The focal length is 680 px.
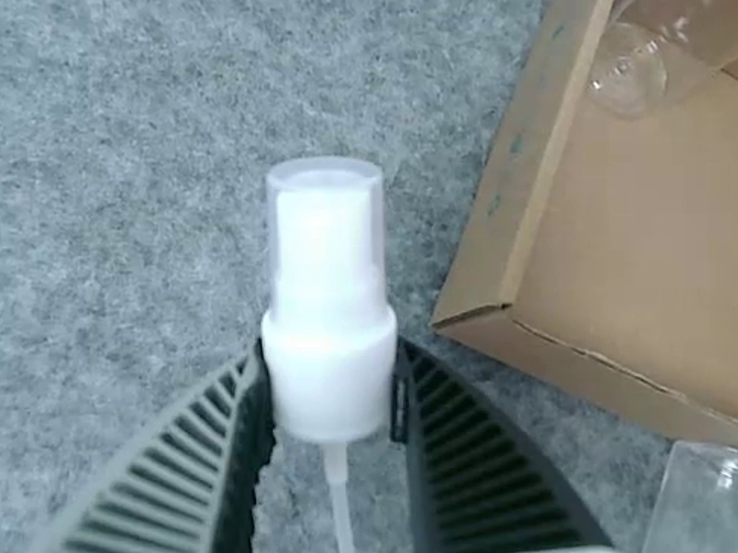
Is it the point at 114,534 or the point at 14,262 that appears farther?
the point at 14,262

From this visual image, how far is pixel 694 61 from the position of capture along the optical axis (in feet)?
0.876

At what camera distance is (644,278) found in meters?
0.258

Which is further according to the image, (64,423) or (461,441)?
(64,423)

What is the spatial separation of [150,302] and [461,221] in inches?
4.26

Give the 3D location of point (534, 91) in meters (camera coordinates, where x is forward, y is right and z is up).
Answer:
(0.233, 0.056, 0.062)

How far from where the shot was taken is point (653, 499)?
0.226 m

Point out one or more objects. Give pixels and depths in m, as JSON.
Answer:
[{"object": "cardboard box", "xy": [673, 241], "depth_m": 0.265}]

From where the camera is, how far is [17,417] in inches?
7.58

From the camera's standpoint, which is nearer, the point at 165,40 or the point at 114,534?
the point at 114,534

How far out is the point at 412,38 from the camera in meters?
0.255

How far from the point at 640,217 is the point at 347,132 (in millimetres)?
117

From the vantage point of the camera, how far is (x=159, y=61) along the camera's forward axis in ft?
0.748

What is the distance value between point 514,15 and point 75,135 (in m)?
0.169

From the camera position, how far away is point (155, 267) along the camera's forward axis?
212mm

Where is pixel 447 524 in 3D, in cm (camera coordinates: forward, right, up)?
(8.7, 1.0, -3.2)

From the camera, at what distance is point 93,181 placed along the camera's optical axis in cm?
21.3
